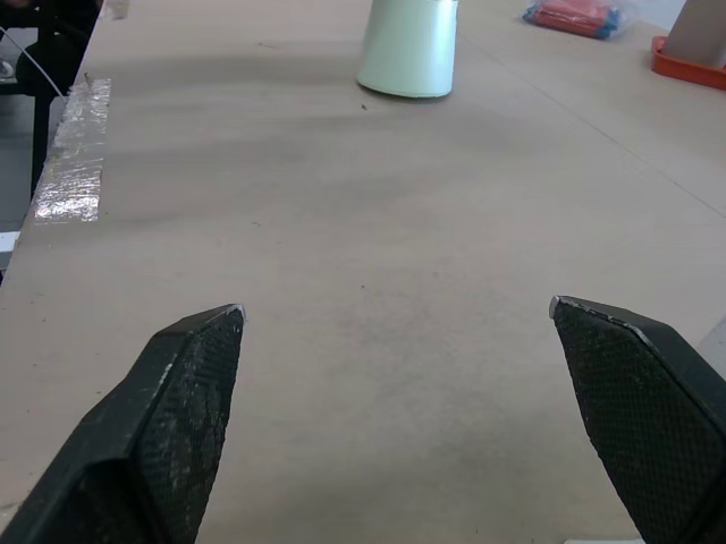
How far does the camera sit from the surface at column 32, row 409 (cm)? 13.5 cm
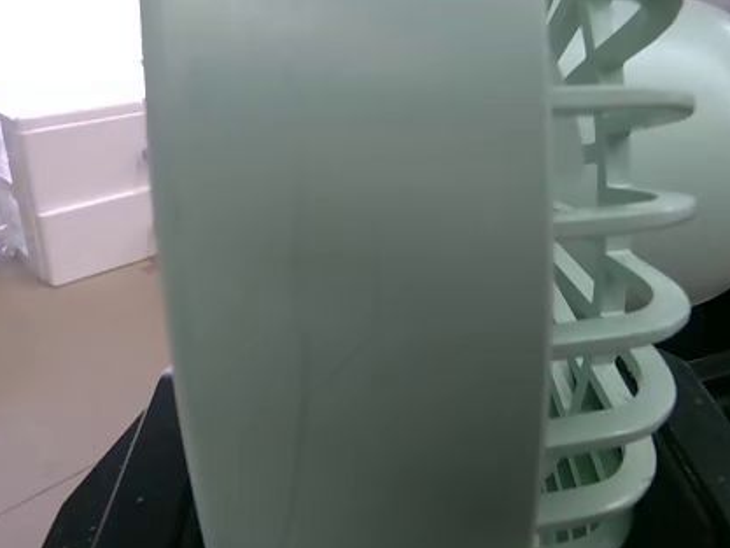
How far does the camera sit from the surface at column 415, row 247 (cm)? 5.4 cm
